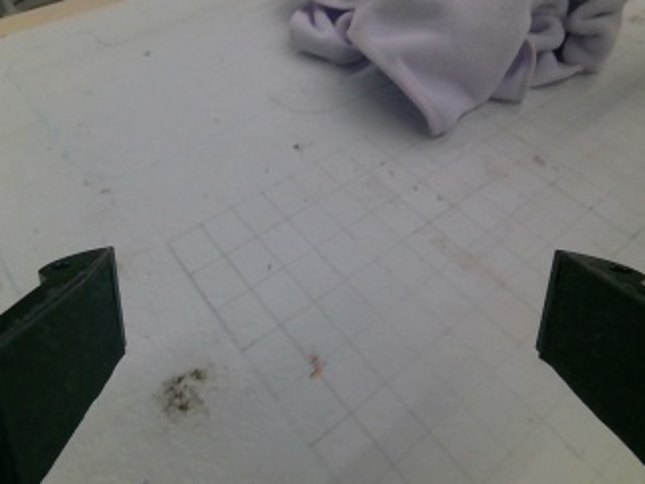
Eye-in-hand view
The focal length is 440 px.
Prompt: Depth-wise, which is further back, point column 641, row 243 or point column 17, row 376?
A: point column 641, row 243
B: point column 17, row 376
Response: A

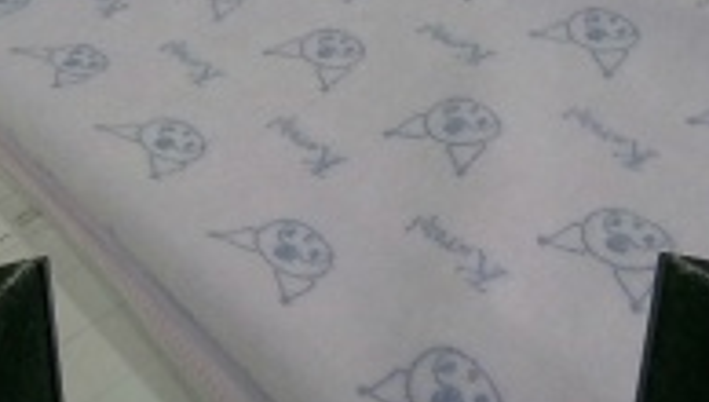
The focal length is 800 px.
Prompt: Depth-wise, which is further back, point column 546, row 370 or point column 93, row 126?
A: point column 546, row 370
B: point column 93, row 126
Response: B

